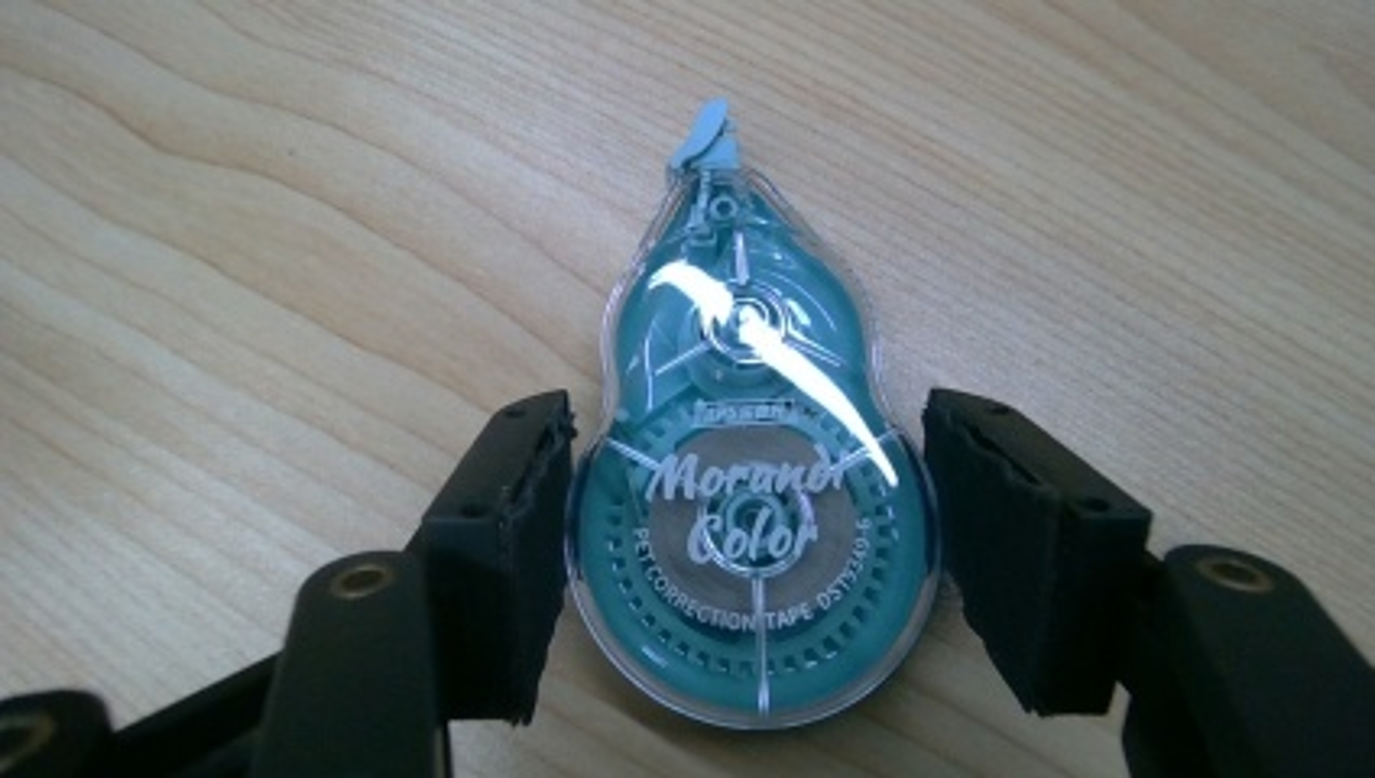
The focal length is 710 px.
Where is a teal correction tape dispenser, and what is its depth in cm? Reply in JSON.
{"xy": [757, 542], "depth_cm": 8.2}
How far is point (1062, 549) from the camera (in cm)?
6.7
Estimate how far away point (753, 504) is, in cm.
8.3
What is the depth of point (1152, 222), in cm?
12.4
